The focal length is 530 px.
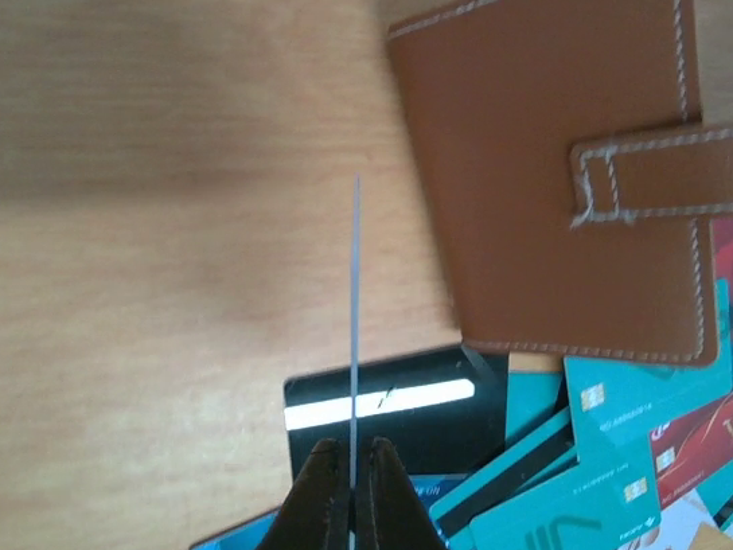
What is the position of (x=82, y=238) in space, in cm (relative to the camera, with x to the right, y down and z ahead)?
(-7.5, -1.0, 13.6)

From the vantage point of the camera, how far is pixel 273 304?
160mm

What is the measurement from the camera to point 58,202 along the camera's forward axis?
0.132 m

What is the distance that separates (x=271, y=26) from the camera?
14.1 centimetres

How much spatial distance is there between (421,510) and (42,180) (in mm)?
122

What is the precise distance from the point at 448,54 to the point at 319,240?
0.063 m

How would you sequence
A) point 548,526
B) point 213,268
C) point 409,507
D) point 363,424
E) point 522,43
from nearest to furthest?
point 409,507
point 522,43
point 213,268
point 363,424
point 548,526

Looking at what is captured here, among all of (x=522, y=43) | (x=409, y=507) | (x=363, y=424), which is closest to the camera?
(x=409, y=507)

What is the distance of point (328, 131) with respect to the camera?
0.504ft

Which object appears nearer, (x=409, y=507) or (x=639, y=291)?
(x=409, y=507)

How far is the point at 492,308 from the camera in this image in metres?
0.165

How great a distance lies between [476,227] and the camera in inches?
6.11

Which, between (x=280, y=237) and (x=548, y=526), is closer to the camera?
(x=280, y=237)

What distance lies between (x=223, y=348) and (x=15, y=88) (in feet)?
0.283

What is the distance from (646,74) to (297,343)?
0.383ft

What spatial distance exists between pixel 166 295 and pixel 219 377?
0.031 meters

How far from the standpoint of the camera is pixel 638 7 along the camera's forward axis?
110 millimetres

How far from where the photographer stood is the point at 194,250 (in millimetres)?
148

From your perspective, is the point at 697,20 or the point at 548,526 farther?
the point at 548,526

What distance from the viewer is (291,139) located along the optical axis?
0.150 m

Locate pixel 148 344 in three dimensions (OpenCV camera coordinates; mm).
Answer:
(-63, 20, 150)

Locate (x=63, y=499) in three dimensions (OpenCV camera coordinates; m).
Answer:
(-0.090, 0.067, 0.151)

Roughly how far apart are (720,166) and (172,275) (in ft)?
0.445
